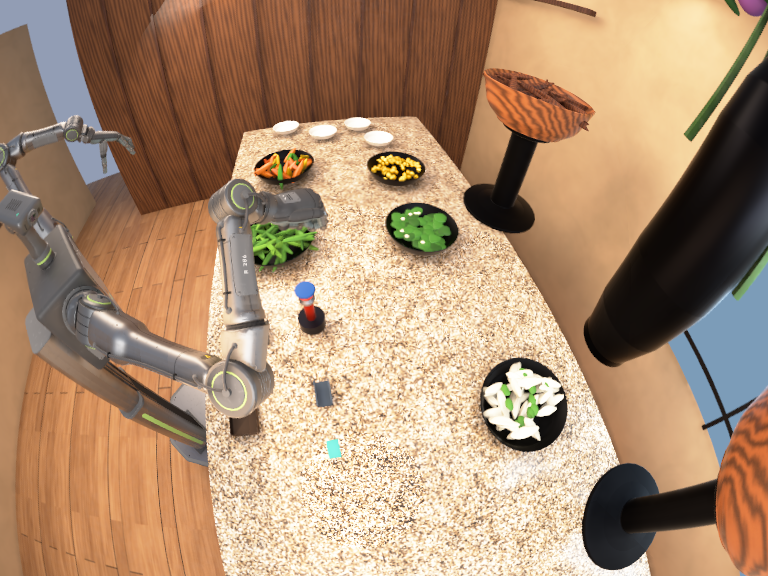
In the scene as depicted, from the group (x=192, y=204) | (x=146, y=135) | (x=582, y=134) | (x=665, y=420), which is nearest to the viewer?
(x=665, y=420)

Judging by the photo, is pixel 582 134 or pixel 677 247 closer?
pixel 677 247

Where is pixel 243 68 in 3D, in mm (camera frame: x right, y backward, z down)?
(-1236, -2101, -1930)

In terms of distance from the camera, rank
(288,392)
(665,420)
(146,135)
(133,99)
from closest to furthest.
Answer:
(288,392), (665,420), (133,99), (146,135)

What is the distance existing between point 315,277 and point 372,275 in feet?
0.783

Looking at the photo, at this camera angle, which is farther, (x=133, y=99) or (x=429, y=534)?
(x=133, y=99)

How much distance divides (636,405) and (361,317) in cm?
195.2

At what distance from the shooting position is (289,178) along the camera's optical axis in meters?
1.583

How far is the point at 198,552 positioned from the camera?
1179mm

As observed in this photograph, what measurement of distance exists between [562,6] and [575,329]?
242.6cm

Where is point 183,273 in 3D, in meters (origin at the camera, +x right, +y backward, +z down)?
(-1.798, -2.425, -0.130)

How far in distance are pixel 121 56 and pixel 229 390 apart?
3.197 m

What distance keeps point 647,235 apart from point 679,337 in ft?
3.321

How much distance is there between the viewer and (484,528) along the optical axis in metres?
0.741

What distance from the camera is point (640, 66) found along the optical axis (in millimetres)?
1052

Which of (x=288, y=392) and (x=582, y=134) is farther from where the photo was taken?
(x=582, y=134)

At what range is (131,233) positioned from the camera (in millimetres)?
2707

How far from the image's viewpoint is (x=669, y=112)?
100.1 cm

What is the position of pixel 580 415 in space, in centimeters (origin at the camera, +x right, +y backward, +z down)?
(75.1, -97.1, 48.7)

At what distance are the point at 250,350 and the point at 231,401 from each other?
9.5cm

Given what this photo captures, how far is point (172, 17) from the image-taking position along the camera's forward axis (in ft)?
4.833

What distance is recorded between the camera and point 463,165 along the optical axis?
3.534 metres

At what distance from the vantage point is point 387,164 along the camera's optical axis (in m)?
1.738
